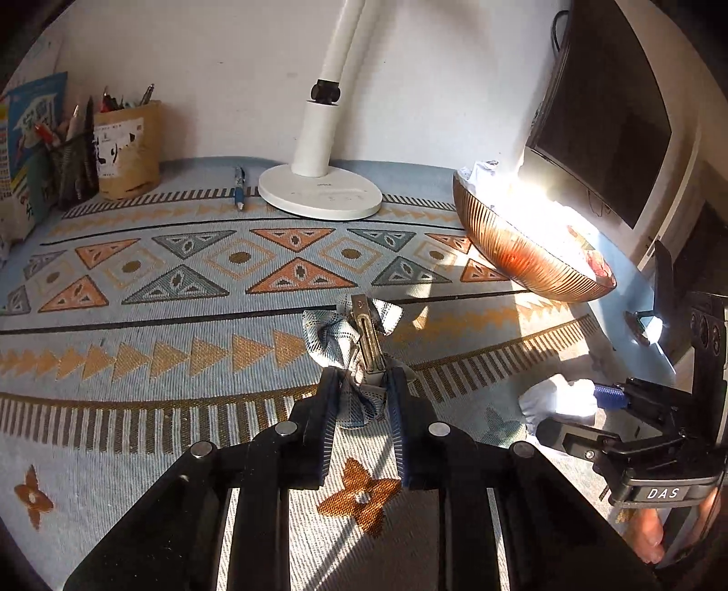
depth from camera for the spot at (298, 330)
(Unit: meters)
0.178 m.
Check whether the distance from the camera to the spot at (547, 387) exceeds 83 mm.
Yes.
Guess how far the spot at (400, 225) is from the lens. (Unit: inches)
12.7 in.
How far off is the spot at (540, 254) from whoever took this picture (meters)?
0.216 m.
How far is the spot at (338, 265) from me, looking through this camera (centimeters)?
23.8 cm.
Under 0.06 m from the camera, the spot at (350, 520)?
No.
